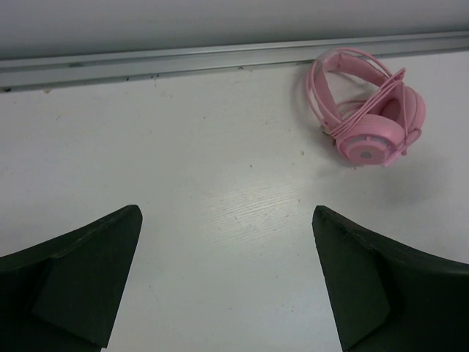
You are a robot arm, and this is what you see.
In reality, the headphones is 0.148 m wide.
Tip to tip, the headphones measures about 0.220 m.
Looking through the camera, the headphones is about 0.431 m away.
